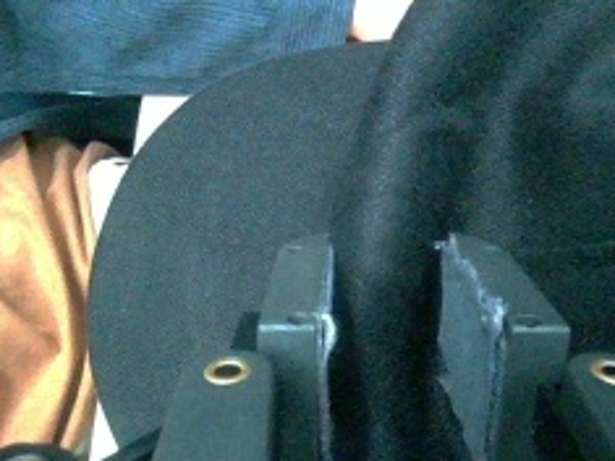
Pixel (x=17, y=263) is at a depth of 36.1 centimeters.
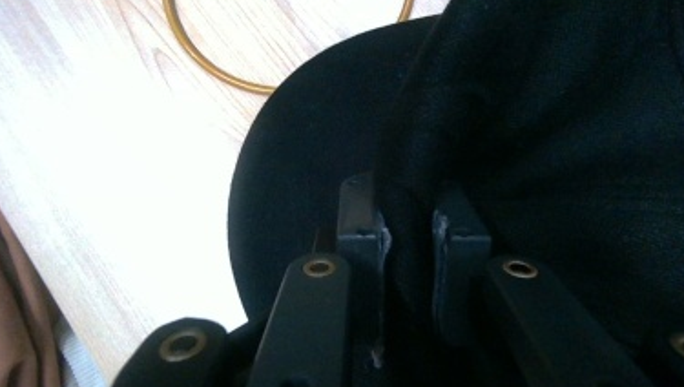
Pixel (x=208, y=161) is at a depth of 24.1 centimeters.
